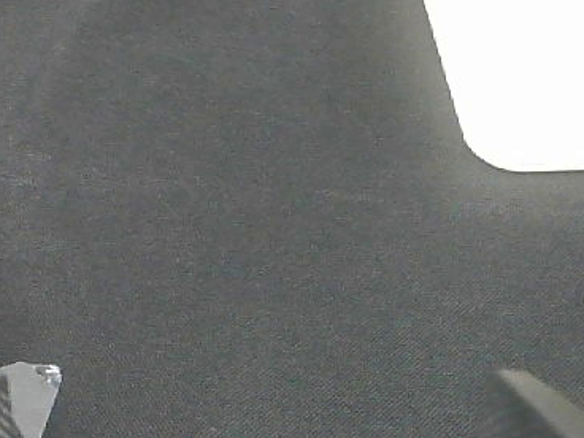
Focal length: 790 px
The photo places the surface at (319, 318) at a depth of 41.7 cm.
The distance from the surface at (545, 265) to the surface at (353, 289) is 10.7 cm.
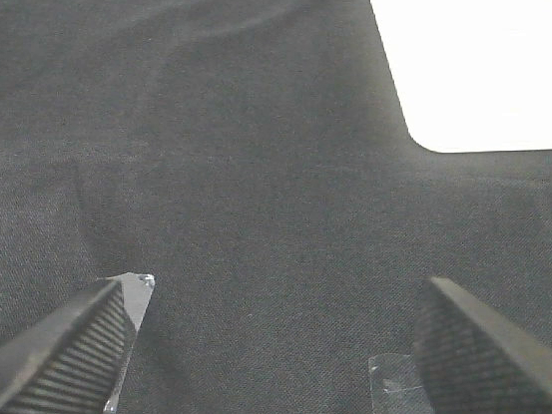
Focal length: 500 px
The photo places the surface at (125, 387) at a depth of 34.8 cm.
The distance from the surface at (263, 156) to the surface at (301, 255) is 11.7 cm.
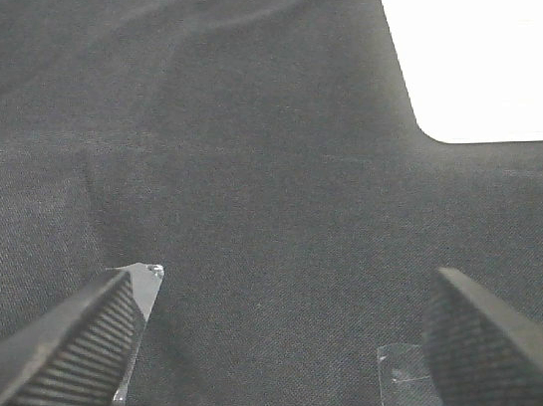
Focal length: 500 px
The photo places the surface at (353, 314) at a depth of 37.6 cm.
The distance from the surface at (18, 188) to the surface at (61, 32) is 24.0 cm.
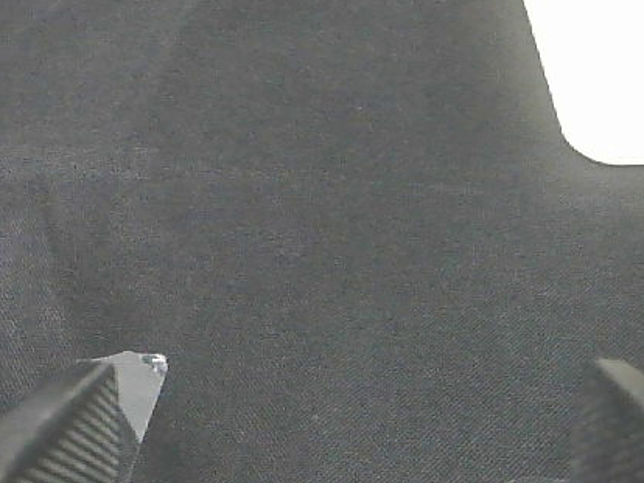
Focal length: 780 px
The photo places the surface at (495, 379) at a depth of 38.9 cm.
The distance from the surface at (106, 278) to the surface at (525, 340) is 22.8 cm.
